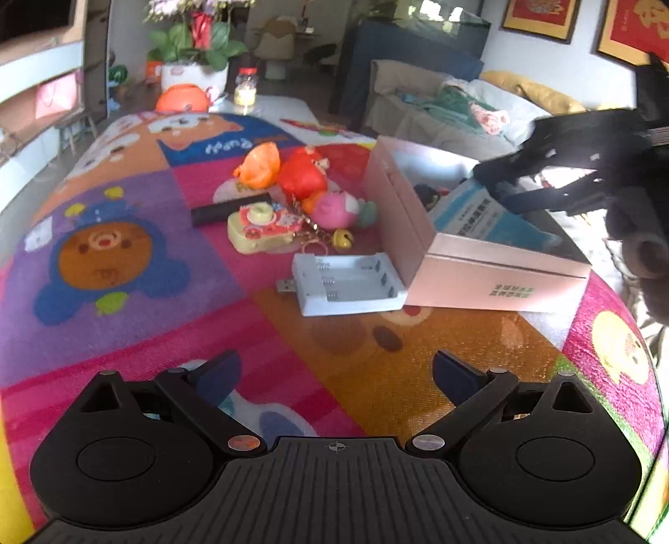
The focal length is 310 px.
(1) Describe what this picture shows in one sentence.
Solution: A gripper's two black jaws reach over a colourful cartoon-patterned tablecloth holding an open pink box, a white plastic device and a bunch of small colourful trinkets, with a potted plant and a sofa in the background.
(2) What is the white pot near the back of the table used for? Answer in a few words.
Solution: Holding a plant
(3) How far do you reckon the pink toy near (335,209) is from the jar near (246,86)? Report lengths in inches. Tell me briefly.
Solution: Roughly 39.4 in in a straight line.
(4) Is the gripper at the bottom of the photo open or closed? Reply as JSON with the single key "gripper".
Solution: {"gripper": "open"}
(5) depth check: the jar near (246,86) vs the colourful play mat near (125,260), which is farther
Tell me briefly.
Solution: The jar, by depth.
